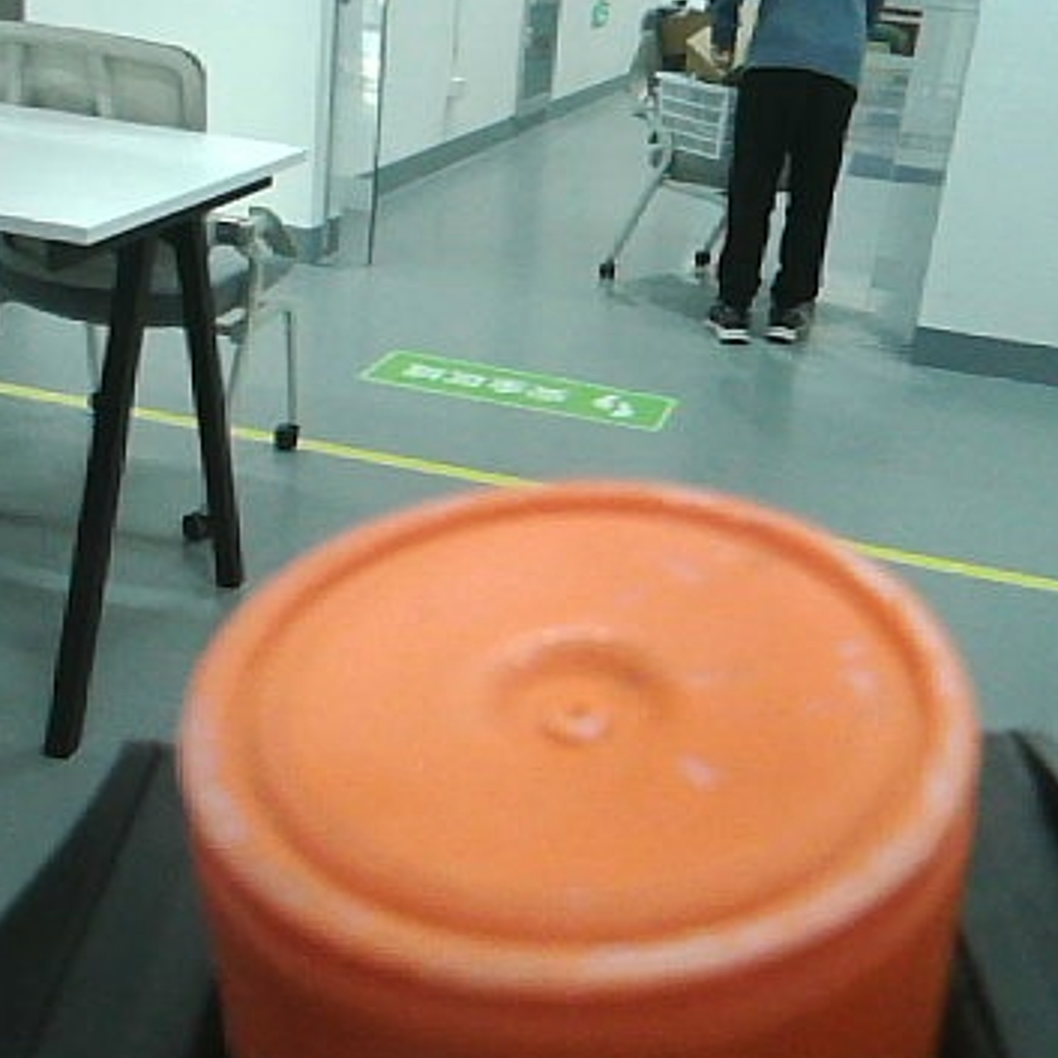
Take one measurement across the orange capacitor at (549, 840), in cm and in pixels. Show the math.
Physical size: about 4.1 cm
Edge pixels: (190, 840), (972, 840)
Size in the image = 972 - 190 = 782 px
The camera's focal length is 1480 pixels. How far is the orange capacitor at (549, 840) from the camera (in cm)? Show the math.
Distance from the camera = focal length * physical size / size in the image = 1480 * 4.1 / 782 = 7.8 cm
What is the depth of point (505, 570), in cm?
8.8
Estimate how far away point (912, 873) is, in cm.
7.4
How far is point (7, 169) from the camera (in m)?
1.96
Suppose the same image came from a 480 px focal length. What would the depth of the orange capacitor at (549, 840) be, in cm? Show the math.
Distance from the camera = focal length * physical size / size in the image = 480 * 4.1 / 782 = 2.5 cm
